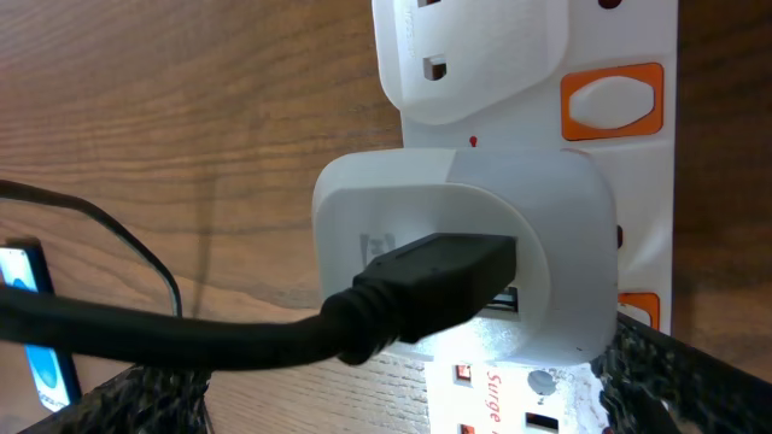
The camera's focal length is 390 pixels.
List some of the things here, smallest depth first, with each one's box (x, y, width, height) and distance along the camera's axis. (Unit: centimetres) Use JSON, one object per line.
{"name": "black USB cable", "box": [0, 181, 516, 189], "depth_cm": 5.2}
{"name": "white plug adapter", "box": [314, 149, 304, 217], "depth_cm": 7.1}
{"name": "white power strip", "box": [373, 0, 305, 434], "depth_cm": 8.6}
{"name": "white plug adapter", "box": [373, 0, 195, 124], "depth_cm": 10.2}
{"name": "black smartphone", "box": [0, 239, 81, 172], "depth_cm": 31.3}

